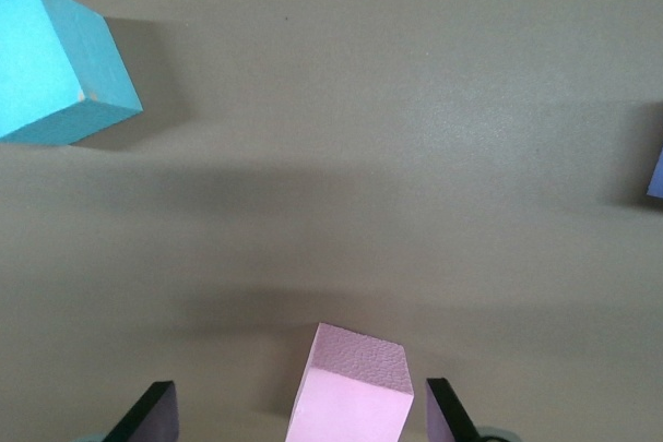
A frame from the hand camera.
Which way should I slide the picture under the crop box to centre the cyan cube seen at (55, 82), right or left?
right
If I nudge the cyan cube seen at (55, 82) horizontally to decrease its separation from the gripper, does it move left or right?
right
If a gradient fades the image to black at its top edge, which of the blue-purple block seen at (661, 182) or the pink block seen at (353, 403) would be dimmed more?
the blue-purple block
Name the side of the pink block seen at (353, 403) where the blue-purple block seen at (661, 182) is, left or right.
right
